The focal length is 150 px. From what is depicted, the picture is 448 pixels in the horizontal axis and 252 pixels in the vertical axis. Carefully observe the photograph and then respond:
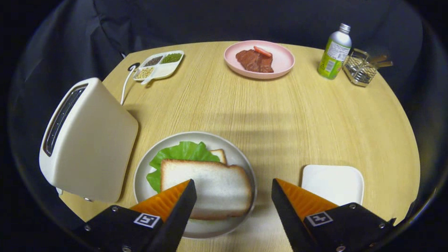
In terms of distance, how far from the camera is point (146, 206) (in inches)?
3.66

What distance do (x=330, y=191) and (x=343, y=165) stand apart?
0.069 meters

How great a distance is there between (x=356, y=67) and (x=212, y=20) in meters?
0.583

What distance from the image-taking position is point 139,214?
0.236 feet

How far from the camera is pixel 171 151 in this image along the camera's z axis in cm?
24.6

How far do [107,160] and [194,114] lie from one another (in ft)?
0.677

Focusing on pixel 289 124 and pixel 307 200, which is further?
pixel 289 124

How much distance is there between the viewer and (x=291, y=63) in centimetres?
38.5

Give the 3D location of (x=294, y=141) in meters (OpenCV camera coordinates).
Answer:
(0.130, 0.035, 0.270)

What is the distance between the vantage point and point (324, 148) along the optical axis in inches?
9.93

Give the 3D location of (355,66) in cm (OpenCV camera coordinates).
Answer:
(40.6, -21.0, 31.4)

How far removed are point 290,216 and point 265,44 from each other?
0.541 m

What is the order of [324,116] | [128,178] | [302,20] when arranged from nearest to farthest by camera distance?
[128,178] → [324,116] → [302,20]

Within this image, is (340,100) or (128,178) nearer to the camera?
(128,178)

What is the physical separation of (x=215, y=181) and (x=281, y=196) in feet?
0.336

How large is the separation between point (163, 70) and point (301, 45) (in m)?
0.556

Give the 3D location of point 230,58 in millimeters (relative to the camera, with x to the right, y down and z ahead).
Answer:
(17, -230, 424)

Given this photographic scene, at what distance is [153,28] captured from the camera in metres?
0.580

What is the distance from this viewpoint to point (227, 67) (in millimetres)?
414

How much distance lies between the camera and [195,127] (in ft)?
1.007

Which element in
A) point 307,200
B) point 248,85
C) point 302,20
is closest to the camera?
point 307,200

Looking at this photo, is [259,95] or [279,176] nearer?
[279,176]

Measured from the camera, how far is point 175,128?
30.8cm
